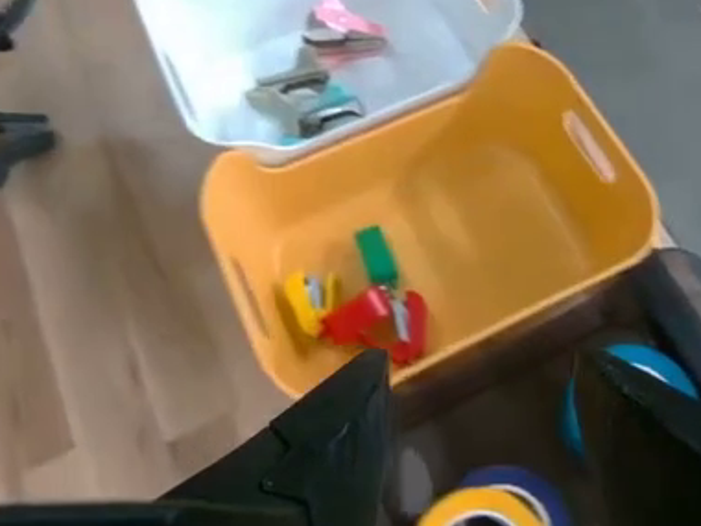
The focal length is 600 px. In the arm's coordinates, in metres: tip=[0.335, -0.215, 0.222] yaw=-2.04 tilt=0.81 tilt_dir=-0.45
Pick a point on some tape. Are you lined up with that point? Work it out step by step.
Tape: at (478, 501)
Where the gripper would land if lowered vertically: (461, 482)
Offset right in the image ≈ 0.008 m
Offset up in the image ≈ -0.011 m
Image right, in the arm's axes = (cos(yaw), sin(yaw)) = (cos(-2.04), sin(-2.04)) = (-0.452, -0.892)
Image up, in the arm's axes = (-sin(yaw), cos(yaw)) = (0.892, -0.452)
Move = offset right × image right + offset up × image up = 0.008 × (-0.452, -0.892) + (-0.011) × (0.892, -0.452) = (-0.013, -0.002) m
Goal = tip + move = (0.335, -0.215) + (-0.013, -0.002) = (0.322, -0.217) m
Distance to move = √((-0.013)² + (-0.002)²) = 0.013 m
Lined up (within 0.02 m)? 0.013 < 0.02, so yes
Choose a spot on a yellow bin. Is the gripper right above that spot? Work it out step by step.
Yellow bin: at (499, 183)
Where the gripper would land if lowered vertically: (461, 482)
Offset right in the image ≈ 0.028 m
Offset up in the image ≈ 0.181 m
Image right, in the arm's axes = (cos(yaw), sin(yaw)) = (cos(-2.04), sin(-2.04)) = (-0.452, -0.892)
Image up, in the arm's axes = (-sin(yaw), cos(yaw)) = (0.892, -0.452)
Move = offset right × image right + offset up × image up = 0.028 × (-0.452, -0.892) + 0.181 × (0.892, -0.452) = (0.149, -0.107) m
Goal = tip + move = (0.335, -0.215) + (0.149, -0.107) = (0.484, -0.322) m
Distance to move = √(0.149² + (-0.107)²) = 0.183 m
Lined up (within 0.02 m)? 0.183 ≥ 0.02, so no
